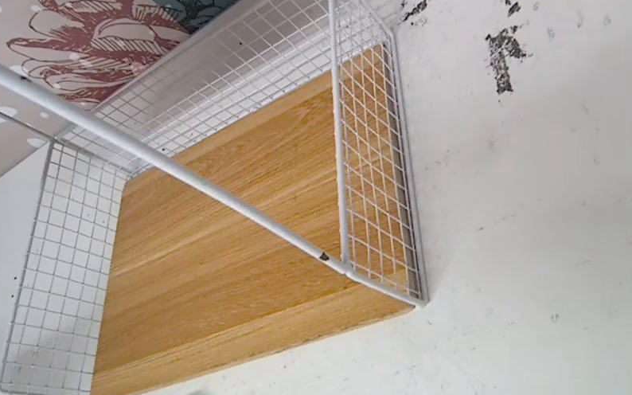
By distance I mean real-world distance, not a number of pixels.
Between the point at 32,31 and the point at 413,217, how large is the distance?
507mm

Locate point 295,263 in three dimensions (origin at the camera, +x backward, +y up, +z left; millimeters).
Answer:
(-367, -41, 11)

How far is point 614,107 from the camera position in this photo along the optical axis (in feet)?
0.902

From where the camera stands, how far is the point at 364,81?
38.3 cm

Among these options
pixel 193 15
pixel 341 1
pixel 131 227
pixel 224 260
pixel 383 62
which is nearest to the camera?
pixel 383 62

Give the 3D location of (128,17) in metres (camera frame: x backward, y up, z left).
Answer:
(-0.622, 0.186, 0.200)

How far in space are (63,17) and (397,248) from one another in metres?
0.485

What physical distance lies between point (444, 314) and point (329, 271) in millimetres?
81

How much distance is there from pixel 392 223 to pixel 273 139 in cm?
14.4

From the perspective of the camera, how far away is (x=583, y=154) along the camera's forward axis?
10.94 inches

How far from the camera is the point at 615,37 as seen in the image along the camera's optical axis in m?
0.287

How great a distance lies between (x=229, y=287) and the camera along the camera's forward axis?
15.76 inches

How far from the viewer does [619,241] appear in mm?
252

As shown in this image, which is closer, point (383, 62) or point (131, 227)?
point (383, 62)

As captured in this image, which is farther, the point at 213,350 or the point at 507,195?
the point at 213,350

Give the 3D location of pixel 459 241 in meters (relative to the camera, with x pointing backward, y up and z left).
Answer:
(-0.309, -0.024, -0.087)

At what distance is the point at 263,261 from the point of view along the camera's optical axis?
387mm

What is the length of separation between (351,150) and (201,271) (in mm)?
146

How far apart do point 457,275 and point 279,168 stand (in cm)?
16.5

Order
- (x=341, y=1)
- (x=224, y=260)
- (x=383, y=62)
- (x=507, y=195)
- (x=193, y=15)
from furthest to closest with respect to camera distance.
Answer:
(x=193, y=15), (x=341, y=1), (x=224, y=260), (x=383, y=62), (x=507, y=195)

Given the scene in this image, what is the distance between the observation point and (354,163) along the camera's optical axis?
0.364 metres

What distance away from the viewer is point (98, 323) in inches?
20.14
